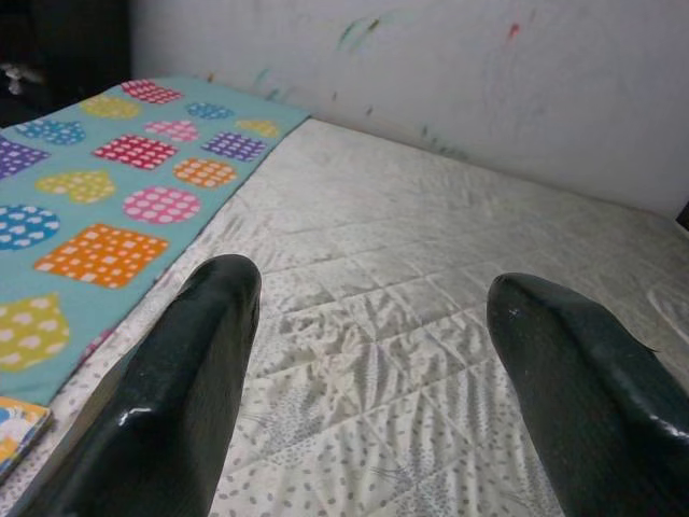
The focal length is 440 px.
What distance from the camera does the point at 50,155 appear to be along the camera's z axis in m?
0.79

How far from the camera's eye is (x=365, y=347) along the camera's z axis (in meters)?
0.59

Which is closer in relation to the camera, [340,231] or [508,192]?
[340,231]

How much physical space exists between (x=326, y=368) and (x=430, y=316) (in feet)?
0.69

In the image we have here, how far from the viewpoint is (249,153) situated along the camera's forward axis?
1.00 metres

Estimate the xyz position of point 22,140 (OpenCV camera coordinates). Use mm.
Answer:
(-614, -223, 809)

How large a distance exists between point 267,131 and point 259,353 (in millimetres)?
744

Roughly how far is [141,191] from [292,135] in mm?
499

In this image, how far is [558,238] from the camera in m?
1.05

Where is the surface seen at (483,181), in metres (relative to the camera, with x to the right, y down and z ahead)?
(0.379, -0.222, 1.240)

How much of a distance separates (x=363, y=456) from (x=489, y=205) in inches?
31.89

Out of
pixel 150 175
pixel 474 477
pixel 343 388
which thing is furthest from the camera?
pixel 150 175

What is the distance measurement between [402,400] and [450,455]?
8.2 cm

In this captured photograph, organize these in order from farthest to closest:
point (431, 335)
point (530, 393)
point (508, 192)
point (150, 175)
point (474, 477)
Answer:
1. point (508, 192)
2. point (150, 175)
3. point (431, 335)
4. point (474, 477)
5. point (530, 393)

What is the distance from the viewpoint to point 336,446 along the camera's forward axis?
18.13 inches

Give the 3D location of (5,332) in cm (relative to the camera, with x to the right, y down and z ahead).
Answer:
(-38.3, 8.0, 48.2)

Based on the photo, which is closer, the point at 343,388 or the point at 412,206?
the point at 343,388

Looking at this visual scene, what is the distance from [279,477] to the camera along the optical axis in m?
0.42

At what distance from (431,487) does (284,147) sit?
860mm

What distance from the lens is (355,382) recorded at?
53.9cm

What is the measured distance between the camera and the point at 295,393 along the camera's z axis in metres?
0.50

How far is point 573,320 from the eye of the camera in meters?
0.07

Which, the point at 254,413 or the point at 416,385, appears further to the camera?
the point at 416,385
